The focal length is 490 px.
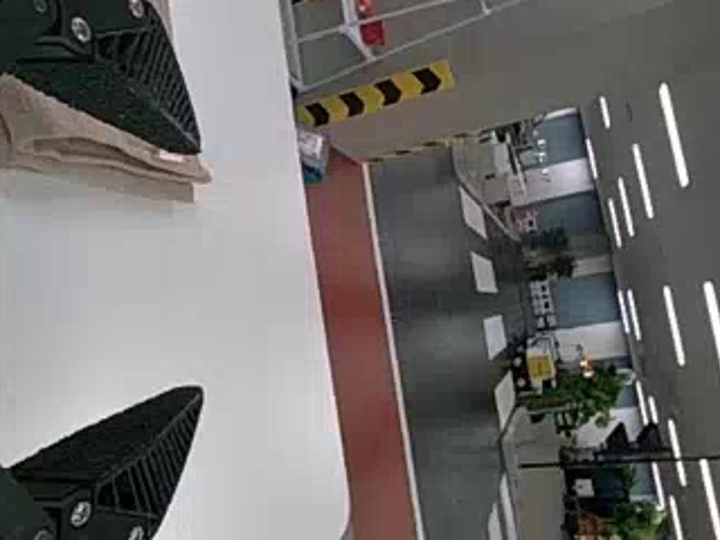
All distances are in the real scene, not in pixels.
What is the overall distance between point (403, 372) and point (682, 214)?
4.886 metres

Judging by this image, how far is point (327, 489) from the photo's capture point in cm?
55.6

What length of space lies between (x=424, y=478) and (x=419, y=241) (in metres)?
1.972

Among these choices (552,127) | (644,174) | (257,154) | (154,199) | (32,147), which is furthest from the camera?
(552,127)

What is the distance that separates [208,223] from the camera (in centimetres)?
45.7

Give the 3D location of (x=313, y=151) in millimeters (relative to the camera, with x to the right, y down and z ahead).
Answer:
(-212, -552, 2301)

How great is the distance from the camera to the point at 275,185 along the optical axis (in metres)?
0.577

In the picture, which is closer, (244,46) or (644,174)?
(244,46)

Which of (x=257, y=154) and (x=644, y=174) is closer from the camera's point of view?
(x=257, y=154)

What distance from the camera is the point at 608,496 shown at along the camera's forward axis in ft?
39.533

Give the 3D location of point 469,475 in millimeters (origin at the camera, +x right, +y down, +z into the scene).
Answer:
(1023, 1926, 4502)

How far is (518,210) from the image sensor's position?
1394.7cm

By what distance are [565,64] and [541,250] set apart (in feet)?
40.835

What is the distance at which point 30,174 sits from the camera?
31.7 cm

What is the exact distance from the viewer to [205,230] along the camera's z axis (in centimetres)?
45.3

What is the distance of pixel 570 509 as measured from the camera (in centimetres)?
1194.0

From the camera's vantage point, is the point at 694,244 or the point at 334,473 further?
the point at 694,244

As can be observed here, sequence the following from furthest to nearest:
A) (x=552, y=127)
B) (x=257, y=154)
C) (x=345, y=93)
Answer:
1. (x=552, y=127)
2. (x=345, y=93)
3. (x=257, y=154)

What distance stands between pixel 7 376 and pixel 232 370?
0.627 ft

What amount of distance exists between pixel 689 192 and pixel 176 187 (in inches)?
259.40

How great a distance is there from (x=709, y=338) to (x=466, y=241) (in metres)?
3.270

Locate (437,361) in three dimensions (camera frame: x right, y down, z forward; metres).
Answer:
(0.682, 0.796, 4.235)

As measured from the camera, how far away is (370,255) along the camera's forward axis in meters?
3.162
